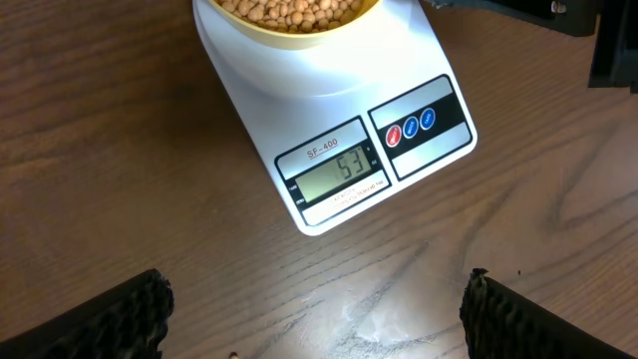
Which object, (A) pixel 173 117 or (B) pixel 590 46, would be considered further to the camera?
(B) pixel 590 46

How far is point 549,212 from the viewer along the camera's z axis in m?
0.267

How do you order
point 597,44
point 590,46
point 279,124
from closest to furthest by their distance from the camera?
point 597,44
point 279,124
point 590,46

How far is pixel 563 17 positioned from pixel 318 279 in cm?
20.6

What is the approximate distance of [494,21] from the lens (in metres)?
0.266

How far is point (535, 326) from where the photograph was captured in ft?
0.232

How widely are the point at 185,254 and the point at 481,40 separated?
0.932 feet

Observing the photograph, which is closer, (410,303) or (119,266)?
(119,266)

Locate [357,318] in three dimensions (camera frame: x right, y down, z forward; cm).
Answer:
(2.6, 10.4, 24.3)

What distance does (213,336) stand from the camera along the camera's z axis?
0.749ft

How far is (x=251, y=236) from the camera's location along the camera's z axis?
0.234 metres

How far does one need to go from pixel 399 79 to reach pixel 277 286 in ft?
0.566

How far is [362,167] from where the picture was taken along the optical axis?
0.228 m

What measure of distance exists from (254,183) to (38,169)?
0.144m

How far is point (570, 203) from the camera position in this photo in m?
0.270

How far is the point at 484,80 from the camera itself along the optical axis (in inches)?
10.33

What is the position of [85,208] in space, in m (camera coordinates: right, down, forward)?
(-0.162, 0.020, 0.219)

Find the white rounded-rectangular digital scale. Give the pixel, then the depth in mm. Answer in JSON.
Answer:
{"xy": [298, 100], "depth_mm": 217}
